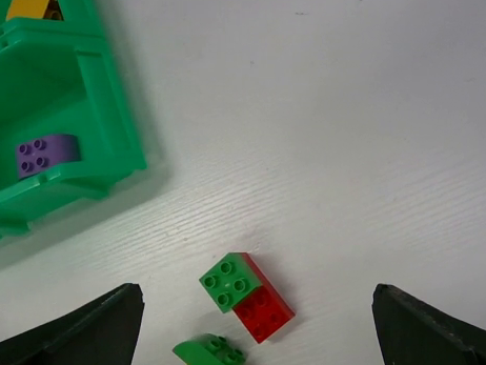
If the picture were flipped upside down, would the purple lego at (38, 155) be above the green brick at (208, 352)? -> No
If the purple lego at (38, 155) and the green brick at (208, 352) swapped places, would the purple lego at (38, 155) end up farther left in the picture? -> No
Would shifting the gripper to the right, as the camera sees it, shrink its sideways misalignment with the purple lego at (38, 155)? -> No
